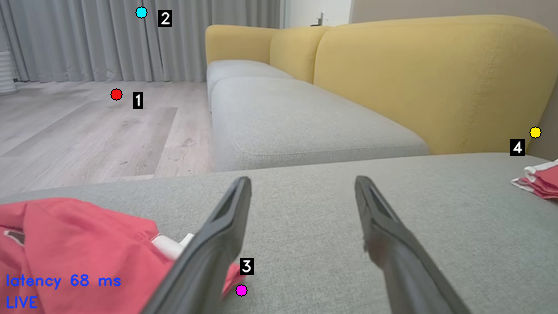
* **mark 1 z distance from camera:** 2.62m
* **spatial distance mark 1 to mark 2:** 1.15m
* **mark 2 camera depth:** 3.08m
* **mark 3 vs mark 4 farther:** mark 4
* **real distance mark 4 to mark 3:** 0.99m
